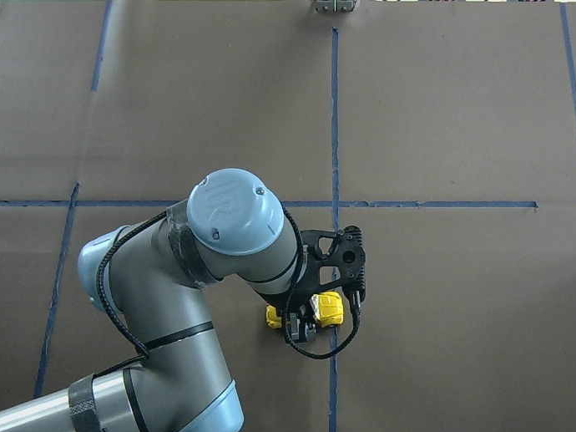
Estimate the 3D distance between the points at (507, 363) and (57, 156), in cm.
76.2
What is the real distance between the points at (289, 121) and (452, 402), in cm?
50.9
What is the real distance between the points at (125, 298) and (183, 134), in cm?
47.6
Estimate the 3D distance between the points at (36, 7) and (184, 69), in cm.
30.8
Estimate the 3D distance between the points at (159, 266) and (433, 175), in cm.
51.9
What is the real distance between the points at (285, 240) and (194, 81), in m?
0.547
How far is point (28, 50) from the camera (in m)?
0.996
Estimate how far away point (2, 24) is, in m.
1.023
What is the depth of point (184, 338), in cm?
53.3
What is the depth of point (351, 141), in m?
0.939
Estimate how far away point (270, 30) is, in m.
1.021
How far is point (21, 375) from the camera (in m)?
0.800
